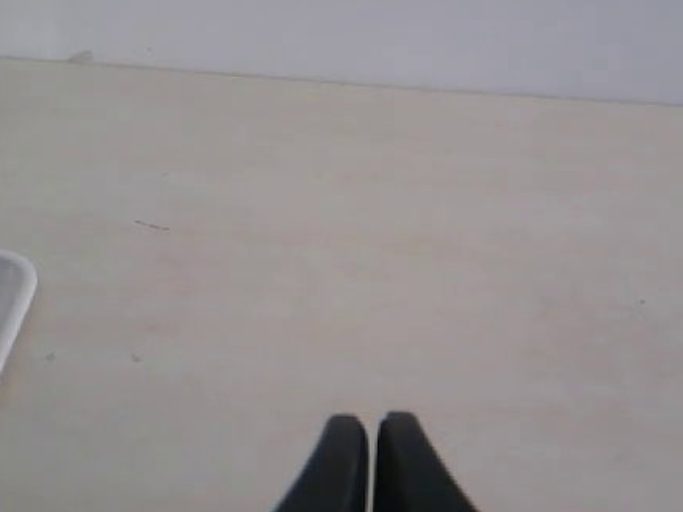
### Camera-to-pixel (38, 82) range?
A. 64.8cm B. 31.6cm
A

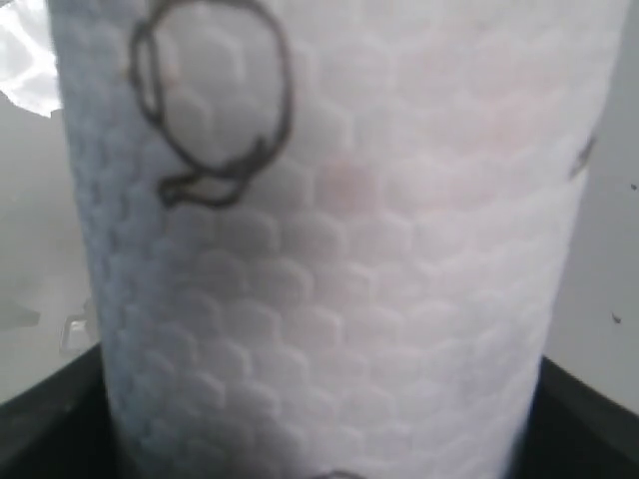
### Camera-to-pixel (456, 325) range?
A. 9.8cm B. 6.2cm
B

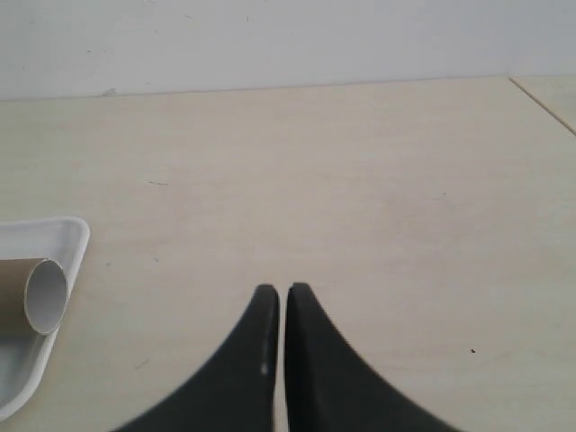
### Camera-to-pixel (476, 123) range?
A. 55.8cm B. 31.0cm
A

